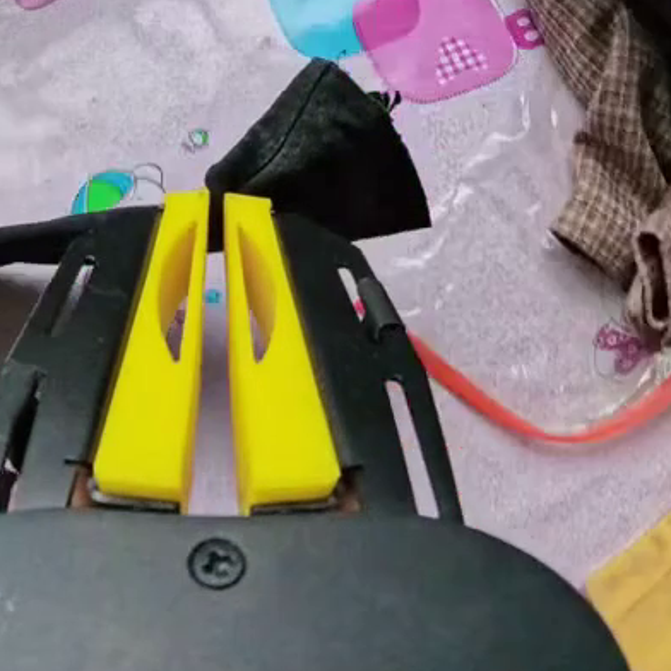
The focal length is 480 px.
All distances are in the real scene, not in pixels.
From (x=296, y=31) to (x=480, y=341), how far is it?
0.312 metres

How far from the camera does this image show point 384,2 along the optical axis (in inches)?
14.58

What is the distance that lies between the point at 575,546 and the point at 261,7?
1.863 ft

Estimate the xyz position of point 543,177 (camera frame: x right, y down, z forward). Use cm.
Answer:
(18.0, -12.1, 37.9)

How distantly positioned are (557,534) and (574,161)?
12.19 inches

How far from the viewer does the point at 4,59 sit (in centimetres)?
37.4

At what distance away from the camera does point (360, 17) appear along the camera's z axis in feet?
1.220

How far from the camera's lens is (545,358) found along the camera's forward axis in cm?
39.0

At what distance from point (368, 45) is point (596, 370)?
341mm

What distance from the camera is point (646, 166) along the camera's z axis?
316 mm

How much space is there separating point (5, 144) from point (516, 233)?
0.496 metres

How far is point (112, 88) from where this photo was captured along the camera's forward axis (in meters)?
0.377

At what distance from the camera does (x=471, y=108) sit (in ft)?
1.235

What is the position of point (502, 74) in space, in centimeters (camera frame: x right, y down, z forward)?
(15.8, -21.5, 37.4)

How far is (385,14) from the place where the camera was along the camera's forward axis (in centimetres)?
37.1

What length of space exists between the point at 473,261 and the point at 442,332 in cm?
6.2

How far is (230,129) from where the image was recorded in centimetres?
37.9

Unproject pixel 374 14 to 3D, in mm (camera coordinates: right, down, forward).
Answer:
(48, -282, 371)
